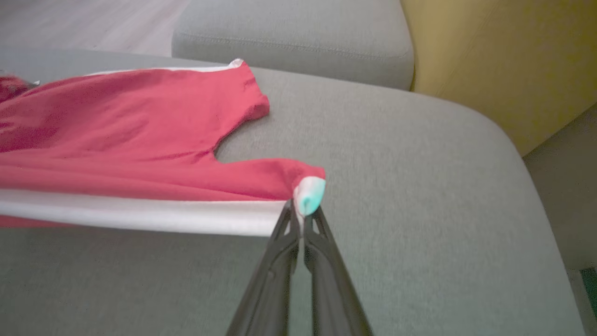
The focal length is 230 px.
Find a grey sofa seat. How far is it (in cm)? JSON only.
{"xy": [334, 38], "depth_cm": 48.2}
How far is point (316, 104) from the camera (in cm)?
32.3
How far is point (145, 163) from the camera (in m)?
0.225
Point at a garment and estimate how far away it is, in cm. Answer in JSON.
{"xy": [114, 134], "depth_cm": 23.9}
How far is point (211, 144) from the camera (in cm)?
25.6
